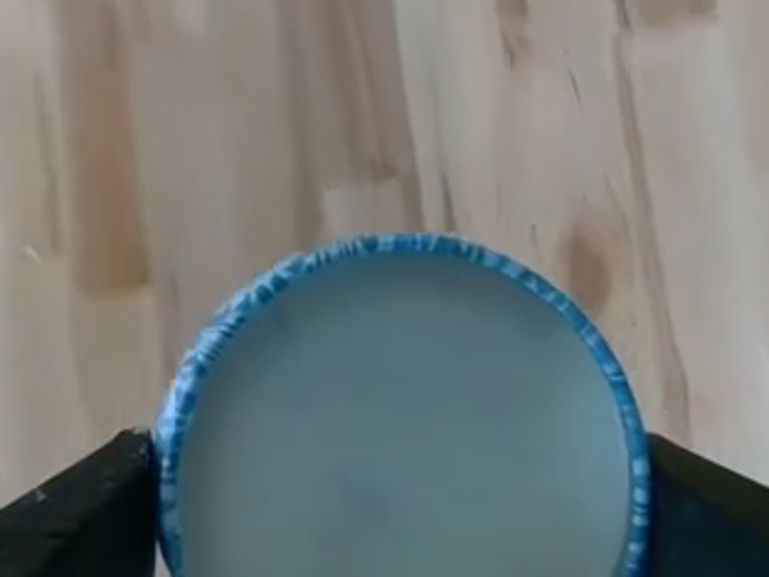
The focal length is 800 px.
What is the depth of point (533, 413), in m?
0.10
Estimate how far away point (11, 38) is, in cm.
40.0
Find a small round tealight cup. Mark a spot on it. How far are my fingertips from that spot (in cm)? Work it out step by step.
Where the fingertips would meet: at (391, 487), depth ≈ 11.0 cm
Small round tealight cup: at (393, 484), depth ≈ 9.9 cm
Forward = object depth - fingertip depth = 9.9 - 11.0 = -1.1 cm
Right of the fingertips ≈ -0.1 cm
Down from the fingertips ≈ -0.2 cm
Total distance = √(forward² + right² + down²) = √((-1.1)² + (-0.1)² + (-0.2)²) = 1.1 cm
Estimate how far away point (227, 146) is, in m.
0.38
